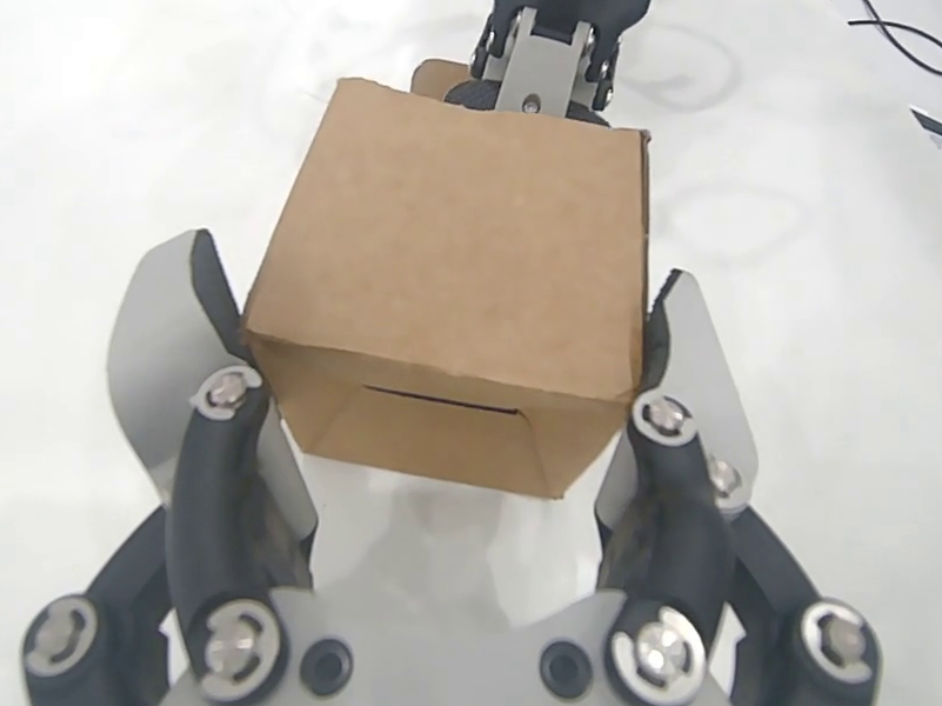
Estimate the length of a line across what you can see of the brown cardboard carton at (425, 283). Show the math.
True size: about 7.8 cm
Edges: (265, 254), (641, 324)
Apparent size = sqrt((641 - 265)^2 + (324 - 254)^2) = 382 px
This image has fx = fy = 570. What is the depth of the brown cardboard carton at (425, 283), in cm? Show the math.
Depth = focal length * true size / apparent size = 570 * 7.8 / 382 = 11.6 cm
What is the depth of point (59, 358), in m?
0.187
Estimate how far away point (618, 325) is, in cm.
11.2
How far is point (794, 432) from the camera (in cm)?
19.1
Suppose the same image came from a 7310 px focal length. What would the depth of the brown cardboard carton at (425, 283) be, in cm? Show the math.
Depth = focal length * true size / apparent size = 7310 * 7.8 / 382 = 149.3 cm
